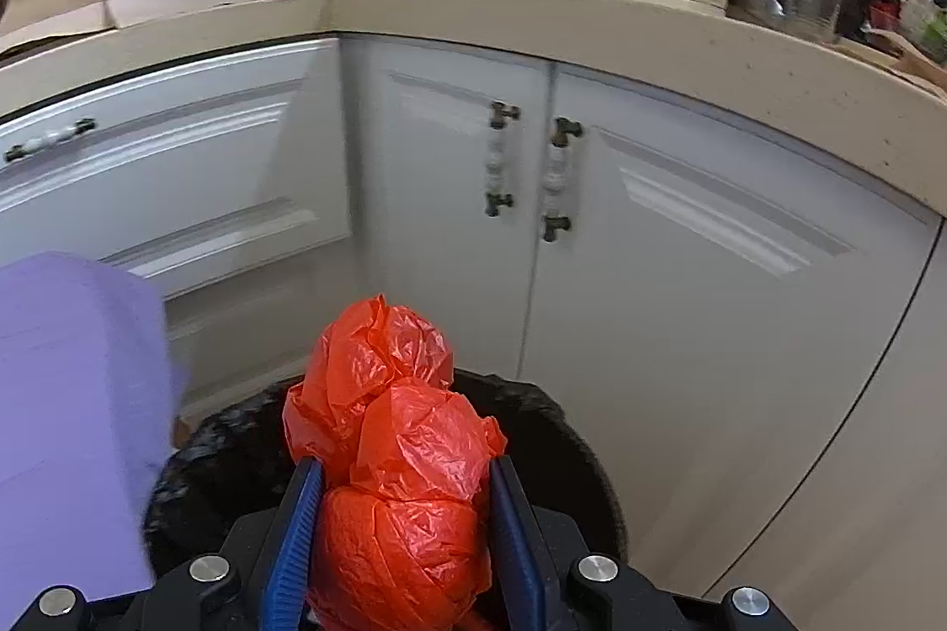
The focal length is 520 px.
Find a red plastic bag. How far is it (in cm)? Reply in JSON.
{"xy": [374, 344], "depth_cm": 12.9}
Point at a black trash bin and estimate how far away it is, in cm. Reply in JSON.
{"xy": [234, 466], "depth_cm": 32.6}
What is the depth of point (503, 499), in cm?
9.9
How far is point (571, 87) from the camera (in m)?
0.38
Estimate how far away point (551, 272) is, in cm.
49.9
